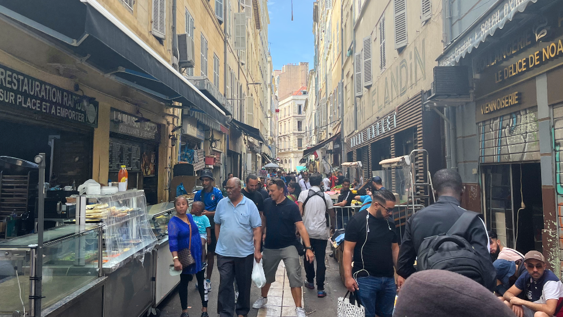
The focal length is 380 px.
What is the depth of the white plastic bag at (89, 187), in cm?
494.5
